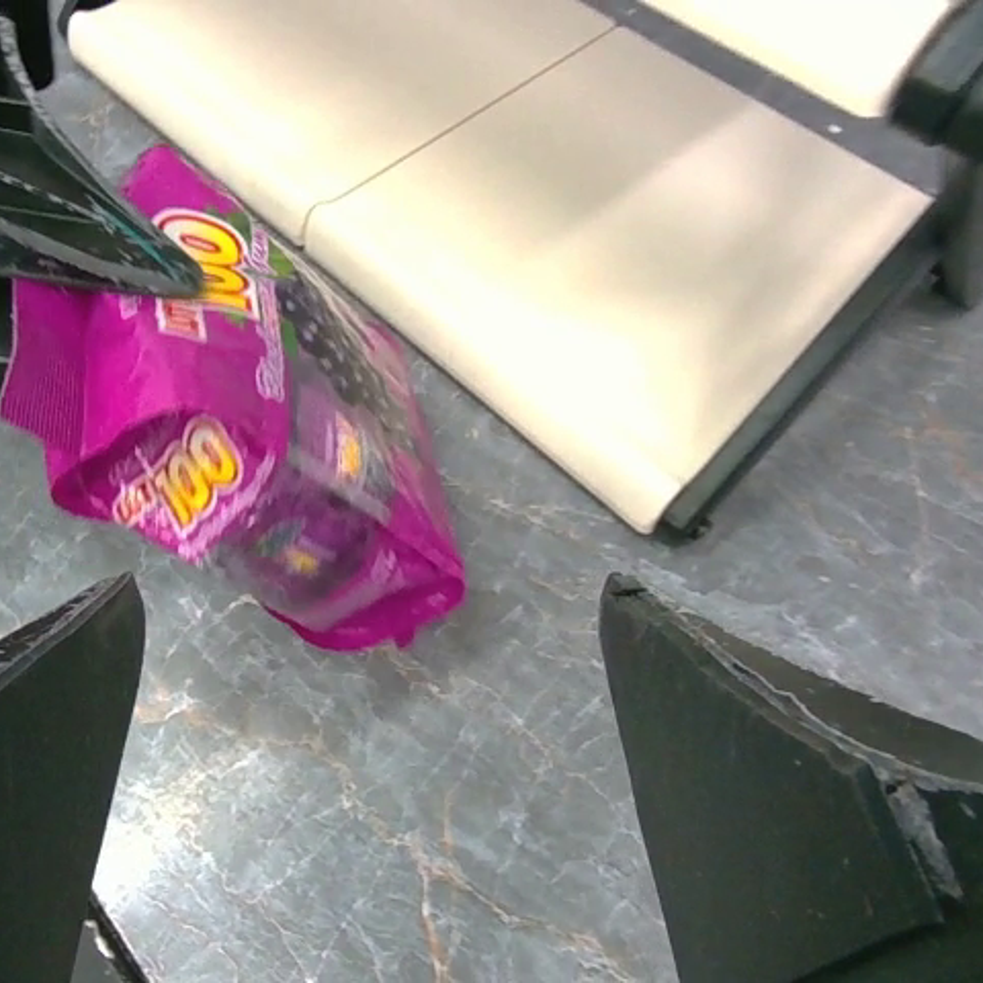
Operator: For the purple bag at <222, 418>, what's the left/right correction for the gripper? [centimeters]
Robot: Something like 3.9 cm to the left.
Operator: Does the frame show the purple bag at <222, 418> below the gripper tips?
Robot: No.
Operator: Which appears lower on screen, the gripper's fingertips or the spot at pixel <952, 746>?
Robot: The spot at pixel <952, 746> is lower in the picture.
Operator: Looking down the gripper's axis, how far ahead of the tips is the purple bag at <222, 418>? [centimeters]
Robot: About 8.1 cm along the axis.
